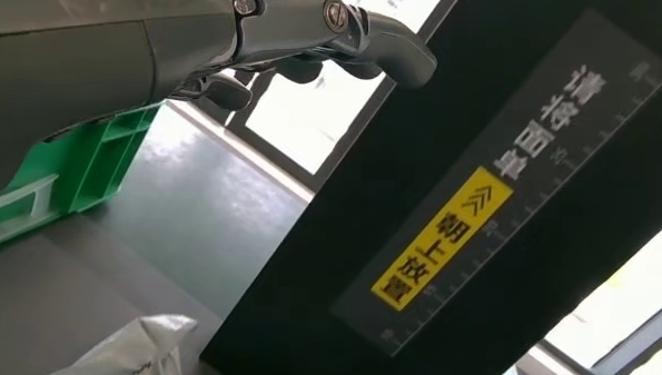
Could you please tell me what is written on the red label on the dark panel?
The label is actually yellow rather than red, and it has arrow marks and the Chinese characters 朝上放置 on it.
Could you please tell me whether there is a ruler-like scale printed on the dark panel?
Yes, there is a scale with tick marks printed along the dark panel.
Does the camera see the point at 649,131 from a shorter distance than the point at 545,373? Yes or no?
yes
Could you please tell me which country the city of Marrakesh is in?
Morocco
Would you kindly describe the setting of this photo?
It appears to be an indoor space with bright windows behind a smooth, greyish surface.
